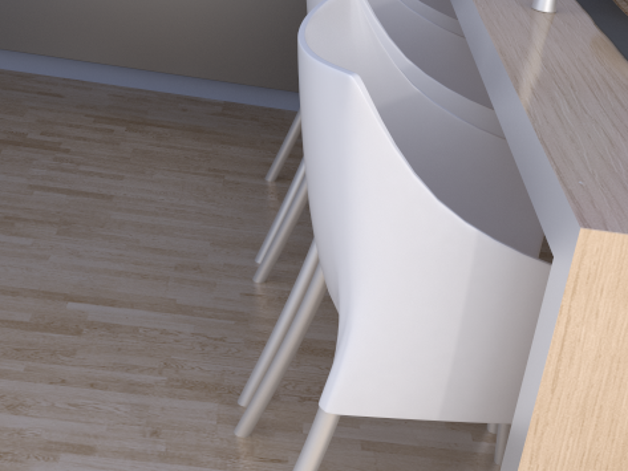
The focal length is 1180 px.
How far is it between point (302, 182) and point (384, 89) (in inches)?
27.7

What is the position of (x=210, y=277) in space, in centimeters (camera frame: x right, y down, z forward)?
(-22, 9, 252)

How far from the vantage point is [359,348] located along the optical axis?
1.42 m

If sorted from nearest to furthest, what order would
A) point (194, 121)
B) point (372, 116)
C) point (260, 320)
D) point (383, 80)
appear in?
point (372, 116)
point (383, 80)
point (260, 320)
point (194, 121)

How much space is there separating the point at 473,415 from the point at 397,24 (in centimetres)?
104

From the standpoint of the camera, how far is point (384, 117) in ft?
5.76

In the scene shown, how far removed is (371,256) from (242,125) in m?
2.07

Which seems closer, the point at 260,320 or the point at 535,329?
the point at 535,329

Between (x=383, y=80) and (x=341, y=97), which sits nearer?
(x=341, y=97)

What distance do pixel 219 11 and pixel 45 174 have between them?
2.58 feet

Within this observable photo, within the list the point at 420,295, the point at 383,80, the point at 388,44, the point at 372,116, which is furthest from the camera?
the point at 388,44

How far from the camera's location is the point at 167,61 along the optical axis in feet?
11.3

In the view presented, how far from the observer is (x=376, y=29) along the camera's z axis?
184 cm

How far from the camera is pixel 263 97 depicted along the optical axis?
140 inches

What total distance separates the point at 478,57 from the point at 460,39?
15.5 inches

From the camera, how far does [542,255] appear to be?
9.42 ft

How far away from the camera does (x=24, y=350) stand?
217 centimetres

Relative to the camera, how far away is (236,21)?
3.39 meters

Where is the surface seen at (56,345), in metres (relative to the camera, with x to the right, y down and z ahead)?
(-0.47, 0.20, 2.20)

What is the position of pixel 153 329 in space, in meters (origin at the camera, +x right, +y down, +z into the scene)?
(-0.31, 0.18, 2.29)

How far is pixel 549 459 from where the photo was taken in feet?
4.24

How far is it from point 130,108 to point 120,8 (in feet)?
0.92

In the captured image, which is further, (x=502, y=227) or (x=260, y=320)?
(x=260, y=320)
